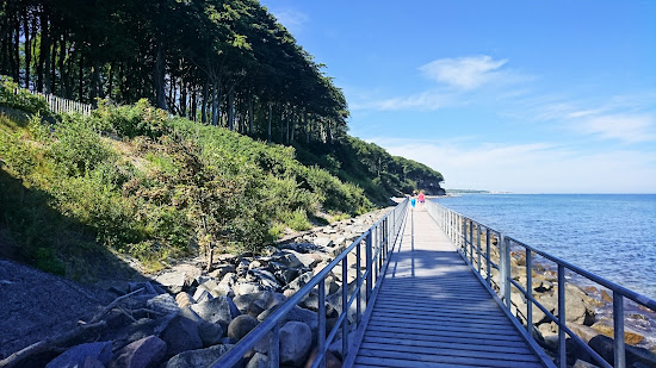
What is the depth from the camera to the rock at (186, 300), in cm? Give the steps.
Opposite edges: (177, 303), (191, 296)
True span parallel to the image plane ~ 27.2 cm
Span in pixels = sqrt((191 - 177)**2 + (303 - 296)**2) = 16 px
Focal length ~ 370 px
Distance from the camera = focal length * true span / span in pixels = 370 * 27.2 / 16 = 629.0 cm
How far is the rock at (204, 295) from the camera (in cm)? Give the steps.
Opposite edges: (193, 298), (211, 292)
True span parallel to the image plane ~ 33.4 cm
Span in pixels = sqrt((211 - 193)**2 + (298 - 292)**2) = 19 px
Distance from the camera = focal length * true span / span in pixels = 370 * 33.4 / 19 = 650.4 cm
